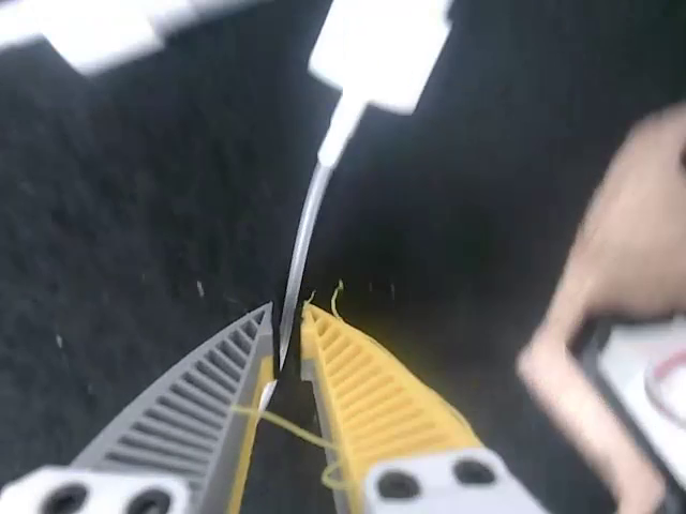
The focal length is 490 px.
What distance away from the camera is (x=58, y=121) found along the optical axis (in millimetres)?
128

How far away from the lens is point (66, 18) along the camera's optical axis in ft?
0.391

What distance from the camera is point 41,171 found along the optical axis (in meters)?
0.132

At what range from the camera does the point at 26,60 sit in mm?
122

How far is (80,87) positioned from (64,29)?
14mm

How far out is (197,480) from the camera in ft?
0.261

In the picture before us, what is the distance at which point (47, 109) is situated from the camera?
4.99 inches

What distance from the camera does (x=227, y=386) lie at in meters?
0.102

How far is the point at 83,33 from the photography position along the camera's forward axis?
0.121 meters

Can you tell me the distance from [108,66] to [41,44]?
17mm

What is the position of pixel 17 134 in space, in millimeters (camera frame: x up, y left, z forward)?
(31, 82, 129)

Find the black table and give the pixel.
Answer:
(130, 214)

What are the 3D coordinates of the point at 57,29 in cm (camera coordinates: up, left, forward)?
(5.4, 6.7, 12.0)
